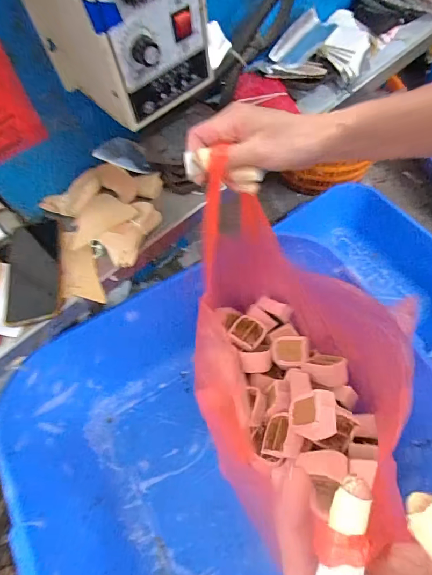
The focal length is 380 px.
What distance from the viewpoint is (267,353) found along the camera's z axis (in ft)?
2.060

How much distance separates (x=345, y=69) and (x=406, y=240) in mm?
815

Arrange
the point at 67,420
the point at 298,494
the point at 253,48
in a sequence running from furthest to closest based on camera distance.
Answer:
the point at 67,420 > the point at 253,48 > the point at 298,494

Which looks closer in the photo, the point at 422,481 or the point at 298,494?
the point at 298,494

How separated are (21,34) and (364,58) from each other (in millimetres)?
585

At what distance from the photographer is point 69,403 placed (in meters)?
0.662

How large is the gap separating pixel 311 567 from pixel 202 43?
1.582 ft

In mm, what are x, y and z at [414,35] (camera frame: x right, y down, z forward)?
(404, -513, 726)

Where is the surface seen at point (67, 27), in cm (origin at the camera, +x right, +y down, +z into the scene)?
(-15.3, -27.1, 38.7)

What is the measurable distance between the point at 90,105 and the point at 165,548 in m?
0.678

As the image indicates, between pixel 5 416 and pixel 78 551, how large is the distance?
21.1 cm

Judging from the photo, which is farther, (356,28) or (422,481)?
(356,28)

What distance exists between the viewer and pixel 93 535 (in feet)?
1.902

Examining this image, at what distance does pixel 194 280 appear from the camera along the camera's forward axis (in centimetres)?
66.1

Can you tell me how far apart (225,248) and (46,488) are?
453mm

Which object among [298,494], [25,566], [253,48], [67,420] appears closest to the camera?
[298,494]

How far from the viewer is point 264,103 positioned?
63.7 centimetres

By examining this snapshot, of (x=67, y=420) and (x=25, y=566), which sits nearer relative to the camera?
(x=25, y=566)

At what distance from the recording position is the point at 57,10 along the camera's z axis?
37.6 centimetres

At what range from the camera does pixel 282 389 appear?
22.34 inches

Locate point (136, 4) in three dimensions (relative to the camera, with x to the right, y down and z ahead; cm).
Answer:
(-7.3, -26.5, 34.4)

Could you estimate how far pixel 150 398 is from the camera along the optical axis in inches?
28.57

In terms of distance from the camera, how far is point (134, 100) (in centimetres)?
42.0
